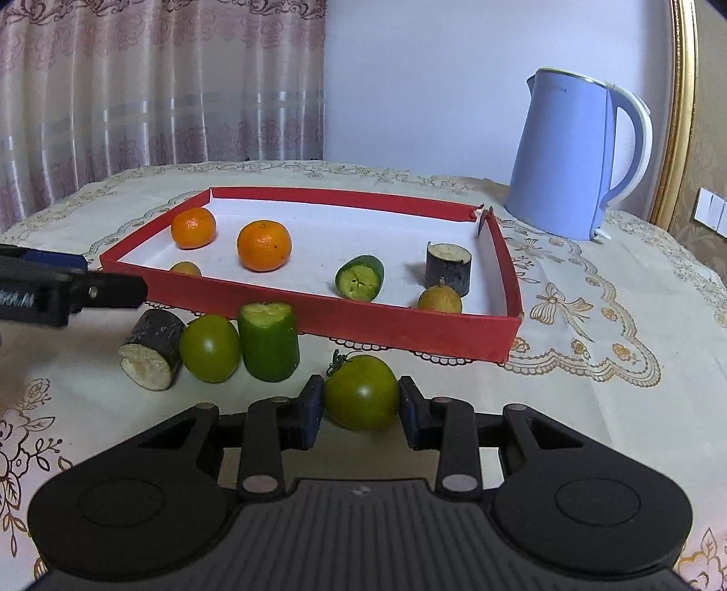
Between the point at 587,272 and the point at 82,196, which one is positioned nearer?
the point at 587,272

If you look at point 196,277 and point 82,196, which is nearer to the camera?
point 196,277

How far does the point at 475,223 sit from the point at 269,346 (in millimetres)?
253

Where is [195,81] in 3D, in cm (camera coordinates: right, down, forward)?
(-50.5, -67.8, 79.2)

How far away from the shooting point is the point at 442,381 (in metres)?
0.181

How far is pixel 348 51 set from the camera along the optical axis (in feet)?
3.382

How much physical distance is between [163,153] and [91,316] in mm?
916

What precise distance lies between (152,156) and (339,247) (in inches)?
35.04

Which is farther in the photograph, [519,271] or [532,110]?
[532,110]

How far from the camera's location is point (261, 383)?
0.565 feet

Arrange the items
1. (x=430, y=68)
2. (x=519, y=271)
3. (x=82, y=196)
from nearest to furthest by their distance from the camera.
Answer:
1. (x=519, y=271)
2. (x=82, y=196)
3. (x=430, y=68)

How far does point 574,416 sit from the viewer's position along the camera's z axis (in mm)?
156

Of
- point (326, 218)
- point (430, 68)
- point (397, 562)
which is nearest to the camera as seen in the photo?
point (397, 562)

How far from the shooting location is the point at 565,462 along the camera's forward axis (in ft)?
0.183

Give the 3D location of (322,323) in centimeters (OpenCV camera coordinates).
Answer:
(-2.2, 1.2, 19.7)

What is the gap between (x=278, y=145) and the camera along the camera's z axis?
3.917 feet

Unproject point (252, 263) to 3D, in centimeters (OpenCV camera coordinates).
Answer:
(-8.3, -3.0, 25.4)

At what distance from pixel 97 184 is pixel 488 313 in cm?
82.2

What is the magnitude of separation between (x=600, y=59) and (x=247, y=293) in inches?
42.41

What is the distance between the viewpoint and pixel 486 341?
0.183 m

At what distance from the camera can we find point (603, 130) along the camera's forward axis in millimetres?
312

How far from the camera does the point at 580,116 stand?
31.6cm

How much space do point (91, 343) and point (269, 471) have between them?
8.12 inches
